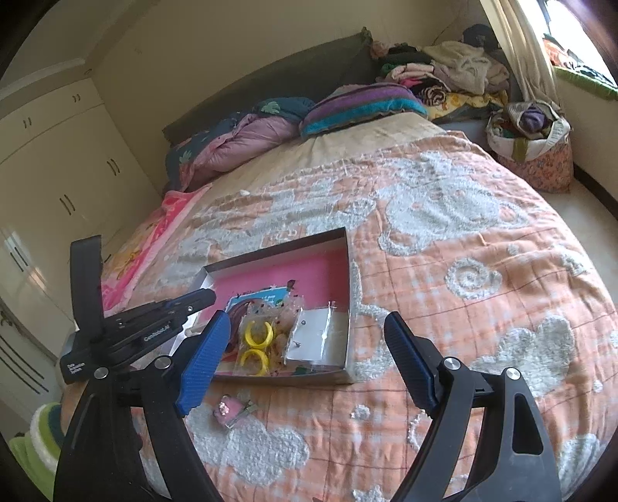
- please estimate depth for the spot at (376, 258)
No need to be exact.
- about 333 mm
- which one closer to camera, the spot at (258, 350) or the spot at (284, 427)?
- the spot at (284, 427)
- Let me know the depth of the spot at (140, 133). No need to be exact.
- about 2007 mm
- Tell me if the spot at (239, 353) is nearer to the camera than 500 mm. Write 1 for yes and 0 for no.
- 1
- What is the depth value of the spot at (288, 178)? No need to be exact.
- about 712 mm
- How far are the spot at (284, 427) and the spot at (376, 258) from each other? No need to be exact.
- about 254 mm
- Depth reading at the spot at (263, 179)? No need to be exact.
- about 844 mm
